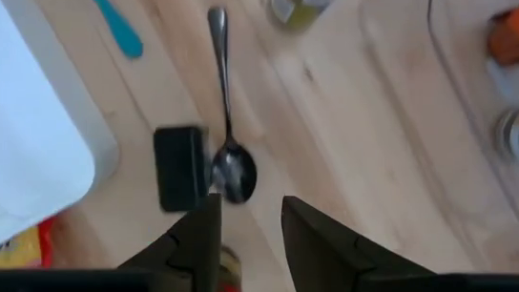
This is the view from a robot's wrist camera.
Question: In image terms, is the small dark box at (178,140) left of the end effector?
Answer: yes

Question: How far should the hand move laterally to line up with the teal spoon (centimeters)?
Answer: left by 9.6 centimetres

Question: In gripper-forward terms, how far away is the small dark box from the tips (centimeters)?
Answer: about 9.2 centimetres

Question: In the image, to point at the teal spoon, up or down for the end effector?
Answer: up

Question: How far ahead, along the approach direction, is the teal spoon from the gripper fingers (centimeters)?
Answer: about 19.2 centimetres

